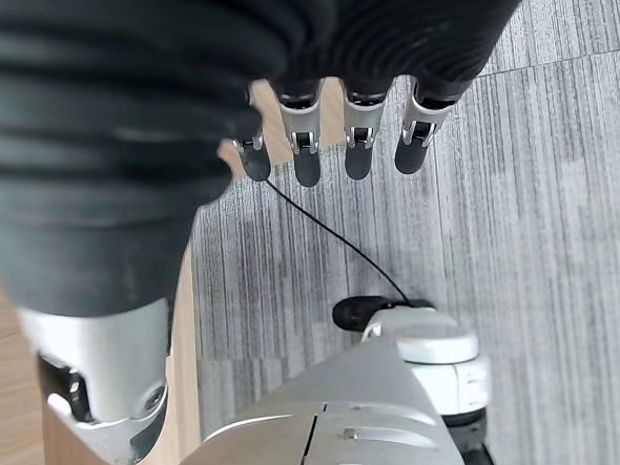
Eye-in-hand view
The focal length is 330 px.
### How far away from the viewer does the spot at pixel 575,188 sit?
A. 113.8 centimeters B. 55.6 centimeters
B

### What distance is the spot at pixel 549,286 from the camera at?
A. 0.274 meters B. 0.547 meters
B

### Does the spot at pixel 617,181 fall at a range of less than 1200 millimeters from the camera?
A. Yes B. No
A

